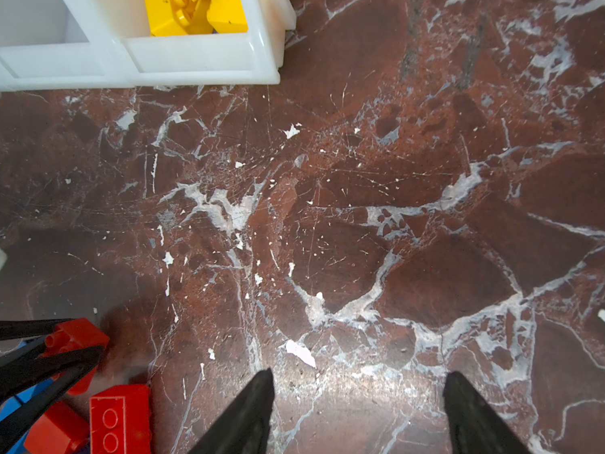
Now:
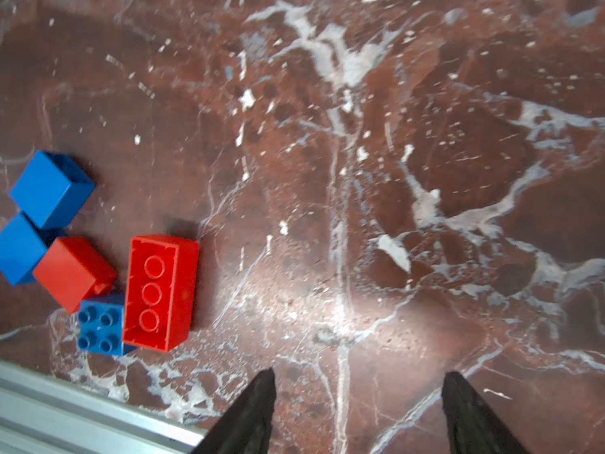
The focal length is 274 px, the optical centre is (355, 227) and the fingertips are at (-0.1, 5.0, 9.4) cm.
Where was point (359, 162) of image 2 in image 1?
[257, 285]
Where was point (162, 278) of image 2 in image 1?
[117, 426]
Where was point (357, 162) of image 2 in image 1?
[256, 286]
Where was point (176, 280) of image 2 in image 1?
[126, 426]
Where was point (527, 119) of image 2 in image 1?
[372, 219]
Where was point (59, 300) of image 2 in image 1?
out of view
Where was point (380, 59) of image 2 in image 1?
[256, 205]
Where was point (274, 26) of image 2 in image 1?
[178, 201]
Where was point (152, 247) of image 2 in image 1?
[106, 401]
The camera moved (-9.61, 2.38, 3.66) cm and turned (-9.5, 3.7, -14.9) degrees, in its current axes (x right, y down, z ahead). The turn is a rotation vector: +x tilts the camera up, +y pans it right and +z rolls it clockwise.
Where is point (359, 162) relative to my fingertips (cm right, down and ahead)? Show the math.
In image 1: (257, 285)
Lens distortion: small
Corrected for the turn = (257, 285) rotated by (9.5, -3.7, 14.9) degrees = (232, 211)
Shift in x = 232 − 359 = -127 px
Pixels from centre = 232 − 355 = -123 px
Depth = (focal length × move right − pixels from centre × move ahead) / shift = (274 × (-9.61) − (-123) × 3.66) / (-127) = (-2633.14 − (-450.18)) / (-127) = -2182.96 / (-127) = 17.2 cm
Right of the camera ≈ 0.2 cm
Down from the camera ≈ -3.8 cm
Offset = (right, down, depth) − fingertips = (0.2, -3.8, 17.2) − (-0.1, 5.0, 9.4) = (0.3, -8.8, 7.8) cm
Between the fingers? no
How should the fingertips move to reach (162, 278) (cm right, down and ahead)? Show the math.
In image 1: (117, 426)
Lens distortion: small
Corrected for the turn = (117, 426) rotated by (9.5, -3.7, 14.9) degrees = (69, 308)
Shift in x = 69 − 162 = -93 px
Pixels from centre = 69 − 355 = -286 px
Depth = (focal length × move right − pixels from centre × move ahead) / shift = (274 × (-9.61) − (-286) × 3.66) / (-93) = (-2633.14 − (-1046.76)) / (-93) = -1586.38 / (-93) = 17.1 cm
Right of the camera ≈ -12.1 cm
Down from the camera ≈ 3.0 cm
Offset = (right, down, depth) − fingertips = (-12.1, 3.0, 17.1) − (-0.1, 5.0, 9.4) = (-12.0, -2.0, 7.7) cm
Between the fingers? no
